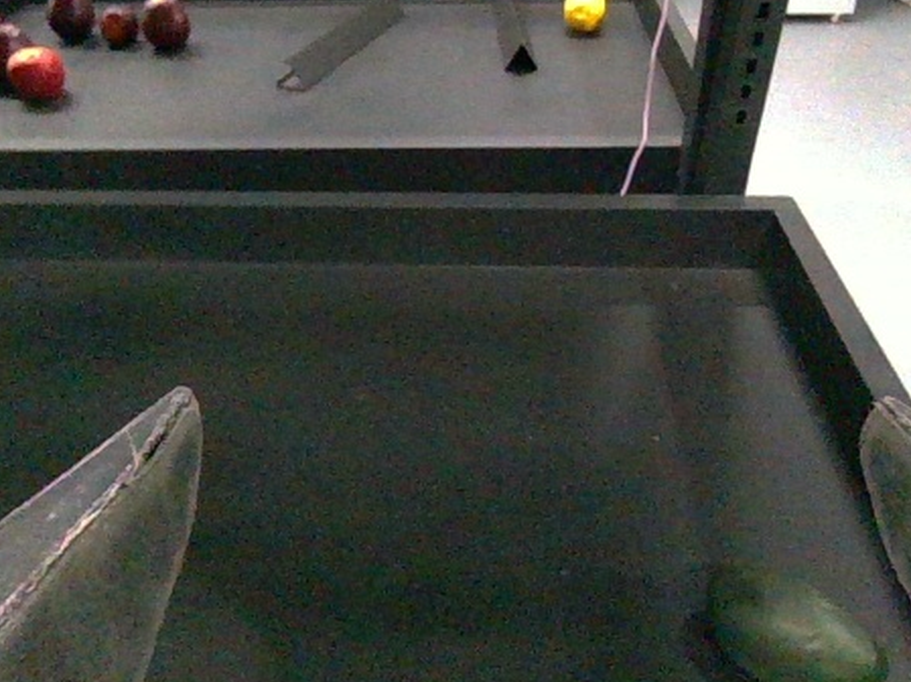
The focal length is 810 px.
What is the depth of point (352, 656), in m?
0.480
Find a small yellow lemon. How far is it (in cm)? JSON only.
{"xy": [583, 5], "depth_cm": 132.0}
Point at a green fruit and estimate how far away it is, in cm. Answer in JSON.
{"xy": [778, 628], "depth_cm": 44.5}
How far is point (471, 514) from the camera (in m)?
0.567
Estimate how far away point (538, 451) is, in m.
0.616
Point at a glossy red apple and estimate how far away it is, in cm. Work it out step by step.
Location: (39, 76)
Endpoints: (7, 74), (65, 74)
Size in pixels = 65 - 7 = 58 px
Real size: about 7.9 cm
Depth = focal length * real size / size in pixels = 810 * 7.9 / 58 = 110.3 cm
